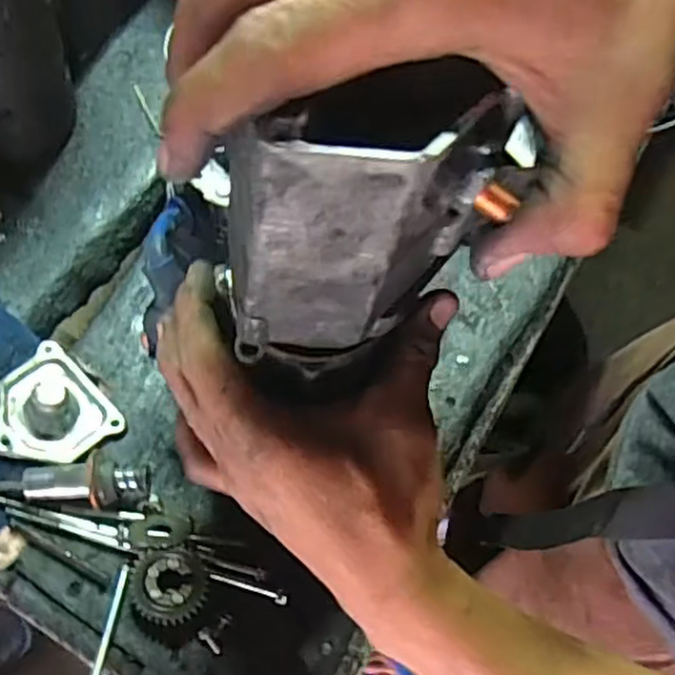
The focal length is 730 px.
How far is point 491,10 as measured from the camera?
0.649 feet

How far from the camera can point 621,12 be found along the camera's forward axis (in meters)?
0.205

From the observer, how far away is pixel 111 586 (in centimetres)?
41.6

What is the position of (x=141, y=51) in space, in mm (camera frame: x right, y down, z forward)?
(-163, -226, 612)

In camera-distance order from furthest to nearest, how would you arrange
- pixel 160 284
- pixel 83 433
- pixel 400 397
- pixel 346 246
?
pixel 83 433 > pixel 160 284 > pixel 400 397 > pixel 346 246

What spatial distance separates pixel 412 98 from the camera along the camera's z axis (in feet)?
0.748

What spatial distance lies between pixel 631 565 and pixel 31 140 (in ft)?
1.643

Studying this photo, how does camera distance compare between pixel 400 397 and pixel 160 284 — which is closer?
pixel 400 397

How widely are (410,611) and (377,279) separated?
0.130 metres

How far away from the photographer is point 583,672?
0.292 meters

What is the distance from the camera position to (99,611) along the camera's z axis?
1.329 ft

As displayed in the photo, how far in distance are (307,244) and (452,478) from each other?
0.317 metres

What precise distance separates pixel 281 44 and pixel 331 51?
1.2 centimetres

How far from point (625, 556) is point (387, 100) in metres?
0.362

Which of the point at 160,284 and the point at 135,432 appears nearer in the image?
the point at 160,284

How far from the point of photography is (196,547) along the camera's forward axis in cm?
43.5

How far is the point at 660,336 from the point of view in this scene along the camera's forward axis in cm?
69.6

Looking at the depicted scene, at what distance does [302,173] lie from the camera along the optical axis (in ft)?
0.684

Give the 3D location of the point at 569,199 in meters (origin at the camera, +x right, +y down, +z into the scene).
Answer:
(0.058, -0.033, 0.209)

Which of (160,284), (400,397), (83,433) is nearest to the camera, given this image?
(400,397)

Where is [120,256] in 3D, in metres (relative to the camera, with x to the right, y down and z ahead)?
(-0.166, -0.059, 0.548)

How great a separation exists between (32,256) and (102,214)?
60 mm

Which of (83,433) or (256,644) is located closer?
(256,644)
